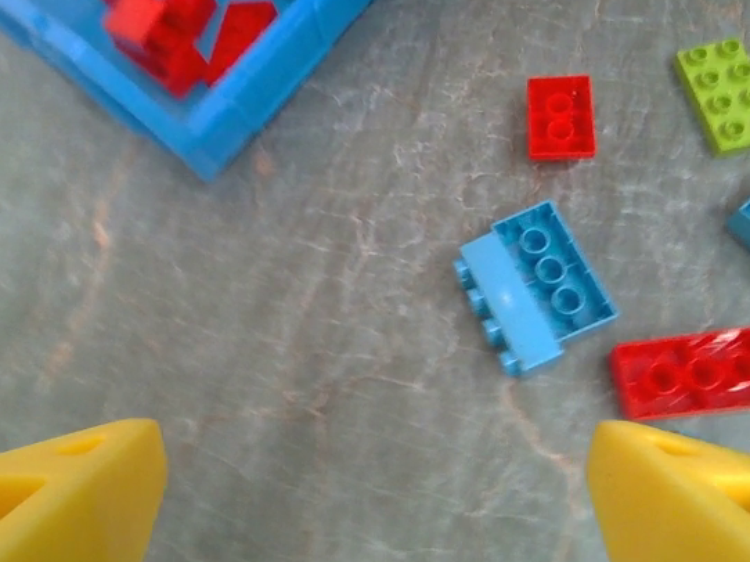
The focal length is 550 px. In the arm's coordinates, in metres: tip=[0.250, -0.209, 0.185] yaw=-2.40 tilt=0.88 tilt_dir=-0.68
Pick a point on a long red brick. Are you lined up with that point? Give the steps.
Long red brick: at (706, 370)
Going straight down, the gripper lands at: (450, 469)
Offset right in the picture ~ 0.110 m
Offset up in the picture ~ 0.037 m
Picture right, in the arm's axes = (cos(yaw), sin(yaw)) = (cos(-2.40), sin(-2.40)) = (-0.737, -0.675)
Picture up, in the arm's axes = (-sin(yaw), cos(yaw)) = (0.675, -0.737)
Move = offset right * picture right + offset up * picture up = 0.110 * (-0.737, -0.675) + 0.037 * (0.675, -0.737) = (-0.056, -0.102) m
Goal = tip + move = (0.250, -0.209) + (-0.056, -0.102) = (0.194, -0.311) m
Length of the move = sqrt((-0.056)**2 + (-0.102)**2) = 0.116 m
Lined up (within 0.02 m)? 0.116 >= 0.02, so no
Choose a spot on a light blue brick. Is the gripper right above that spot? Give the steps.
Light blue brick: at (536, 287)
Going straight down, the gripper lands at: (450, 469)
Offset right in the picture ~ 0.047 m
Offset up in the picture ~ 0.080 m
Picture right, in the arm's axes = (cos(yaw), sin(yaw)) = (cos(-2.40), sin(-2.40)) = (-0.737, -0.675)
Picture up, in the arm's axes = (-sin(yaw), cos(yaw)) = (0.675, -0.737)
Move = offset right * picture right + offset up * picture up = 0.047 * (-0.737, -0.675) + 0.080 * (0.675, -0.737) = (0.019, -0.091) m
Goal = tip + move = (0.250, -0.209) + (0.019, -0.091) = (0.269, -0.300) m
Length of the move = sqrt(0.019**2 + (-0.091)**2) = 0.093 m
Lined up (within 0.02 m)? 0.093 >= 0.02, so no
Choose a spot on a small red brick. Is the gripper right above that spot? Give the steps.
Small red brick: at (561, 116)
Going straight down, the gripper lands at: (450, 469)
Offset right in the picture ~ 0.070 m
Offset up in the picture ~ 0.168 m
Picture right, in the arm's axes = (cos(yaw), sin(yaw)) = (cos(-2.40), sin(-2.40)) = (-0.737, -0.675)
Picture up, in the arm's axes = (-sin(yaw), cos(yaw)) = (0.675, -0.737)
Move = offset right * picture right + offset up * picture up = 0.070 * (-0.737, -0.675) + 0.168 * (0.675, -0.737) = (0.062, -0.171) m
Goal = tip + move = (0.250, -0.209) + (0.062, -0.171) = (0.312, -0.380) m
Length of the move = sqrt(0.062**2 + (-0.171)**2) = 0.182 m
Lined up (within 0.02 m)? 0.182 >= 0.02, so no
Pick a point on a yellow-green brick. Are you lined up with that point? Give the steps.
Yellow-green brick: at (731, 94)
Going straight down, the gripper lands at: (450, 469)
Offset right in the picture ~ 0.157 m
Offset up in the picture ~ 0.176 m
Picture right, in the arm's axes = (cos(yaw), sin(yaw)) = (cos(-2.40), sin(-2.40)) = (-0.737, -0.675)
Picture up, in the arm's axes = (-sin(yaw), cos(yaw)) = (0.675, -0.737)
Move = offset right * picture right + offset up * picture up = 0.157 * (-0.737, -0.675) + 0.176 * (0.675, -0.737) = (0.003, -0.236) m
Goal = tip + move = (0.250, -0.209) + (0.003, -0.236) = (0.253, -0.445) m
Length of the move = sqrt(0.003**2 + (-0.236)**2) = 0.236 m
Lined up (within 0.02 m)? 0.236 >= 0.02, so no
